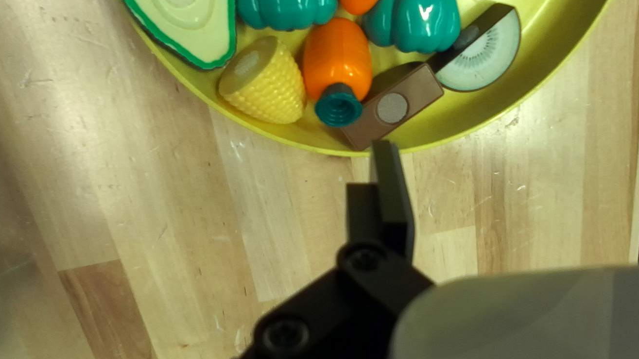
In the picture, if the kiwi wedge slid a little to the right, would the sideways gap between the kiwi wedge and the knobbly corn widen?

yes

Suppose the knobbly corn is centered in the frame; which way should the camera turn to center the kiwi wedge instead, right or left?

right

